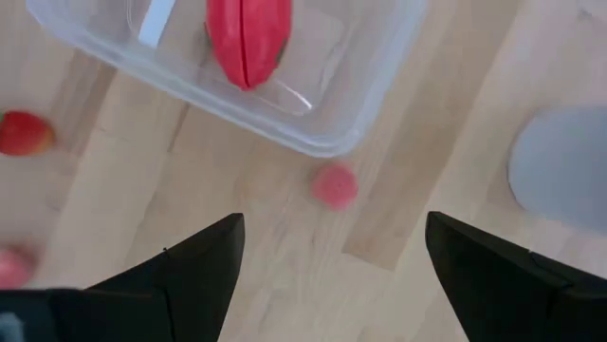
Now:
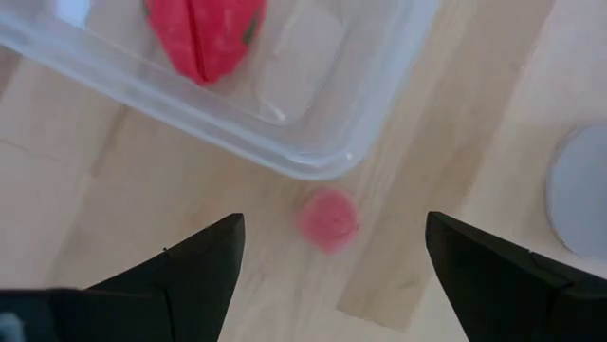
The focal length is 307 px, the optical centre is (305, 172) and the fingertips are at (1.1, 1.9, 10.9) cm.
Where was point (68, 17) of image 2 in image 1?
[147, 40]
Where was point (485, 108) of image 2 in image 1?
[460, 96]
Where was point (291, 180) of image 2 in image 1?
[307, 158]
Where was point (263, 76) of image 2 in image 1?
[287, 78]
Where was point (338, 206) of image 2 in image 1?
[342, 176]
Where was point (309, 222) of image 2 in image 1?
[321, 188]
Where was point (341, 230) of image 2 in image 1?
[345, 193]
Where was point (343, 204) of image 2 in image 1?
[347, 174]
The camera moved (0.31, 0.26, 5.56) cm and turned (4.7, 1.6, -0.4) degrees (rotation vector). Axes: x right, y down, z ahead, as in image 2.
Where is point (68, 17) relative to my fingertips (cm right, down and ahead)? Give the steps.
Same point in image 1: (147, 40)
Lens distortion: small
Without the rotation = (147, 40) rotated by (-4.7, -1.6, 0.4) degrees = (142, 66)
Shift in x = 142 - 68 = 74 px
Pixels from centre = 142 - 305 = -163 px
Depth = (focal length · move right - pixels from centre · move ahead) / shift = (307 · 0.31 - (-163) · 5.56) / 74 = (95.17 - (-906.28)) / 74 = 1001.45 / 74 = 13.5 cm
Right of the camera = (x - centre x) · depth / focal length = (68 - 305) · 13.5 / 307 = -10.4 cm
Down from the camera = (y - centre y) · depth / focal length = (17 - 172) · 13.5 / 307 = -6.8 cm
From the fingertips = (right, down, depth) - fingertips = (-10.4, -6.8, 13.5) - (1.1, 1.9, 10.9) = (-11.5, -8.7, 2.6) cm
Between the fingers? no
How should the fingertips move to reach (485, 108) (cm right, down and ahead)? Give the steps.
Same point in image 1: (460, 96)
Lens distortion: small
Without the rotation = (460, 96) rotated by (-4.7, -1.6, 0.4) degrees = (447, 124)
Shift in x = 447 - 485 = -38 px
Pixels from centre = 447 - 305 = 142 px
Depth = (focal length · move right - pixels from centre · move ahead) / shift = (307 · 0.31 - 142 · 5.56) / (-38) = (95.17 - 789.52) / (-38) = -694.35 / (-38) = 18.3 cm
Right of the camera = (x - centre x) · depth / focal length = (485 - 305) · 18.3 / 307 = 10.7 cm
Down from the camera = (y - centre y) · depth / focal length = (108 - 172) · 18.3 / 307 = -3.8 cm
From the fingertips = (right, down, depth) - fingertips = (10.7, -3.8, 18.3) - (1.1, 1.9, 10.9) = (9.6, -5.7, 7.4) cm
Between the fingers? no
